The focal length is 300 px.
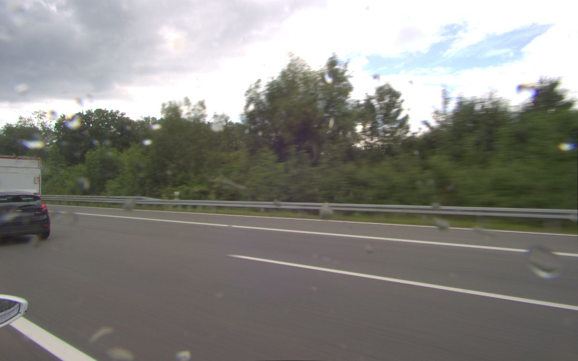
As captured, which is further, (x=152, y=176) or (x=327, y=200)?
(x=152, y=176)

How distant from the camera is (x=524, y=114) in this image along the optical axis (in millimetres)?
25913

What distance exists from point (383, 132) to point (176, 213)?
21.8m

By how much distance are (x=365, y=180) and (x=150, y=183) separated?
18.7 metres

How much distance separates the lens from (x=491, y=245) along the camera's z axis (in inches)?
301

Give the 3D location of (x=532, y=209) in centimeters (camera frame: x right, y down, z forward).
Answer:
(869, 80, 1057)

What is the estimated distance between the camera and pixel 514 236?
365 inches

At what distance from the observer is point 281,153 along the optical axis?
3217 cm

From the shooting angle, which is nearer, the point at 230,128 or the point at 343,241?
the point at 343,241

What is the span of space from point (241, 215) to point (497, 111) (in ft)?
69.9

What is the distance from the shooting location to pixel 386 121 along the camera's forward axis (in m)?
30.5

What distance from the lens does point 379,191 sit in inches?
628

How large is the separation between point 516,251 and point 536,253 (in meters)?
0.37

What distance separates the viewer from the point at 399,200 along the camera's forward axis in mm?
15463

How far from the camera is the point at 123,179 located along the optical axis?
29.7 meters

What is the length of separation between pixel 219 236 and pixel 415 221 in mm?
8692

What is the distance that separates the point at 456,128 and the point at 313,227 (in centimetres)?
1859

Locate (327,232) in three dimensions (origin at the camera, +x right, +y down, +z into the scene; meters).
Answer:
(1.30, 1.52, 10.11)

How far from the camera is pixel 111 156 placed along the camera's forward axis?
1264 inches

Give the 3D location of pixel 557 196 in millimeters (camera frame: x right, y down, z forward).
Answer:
(11209, 413, 12351)

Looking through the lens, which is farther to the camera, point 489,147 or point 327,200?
point 489,147

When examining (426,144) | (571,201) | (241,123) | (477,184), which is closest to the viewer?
(571,201)

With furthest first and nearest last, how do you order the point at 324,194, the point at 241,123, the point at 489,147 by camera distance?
the point at 241,123
the point at 489,147
the point at 324,194
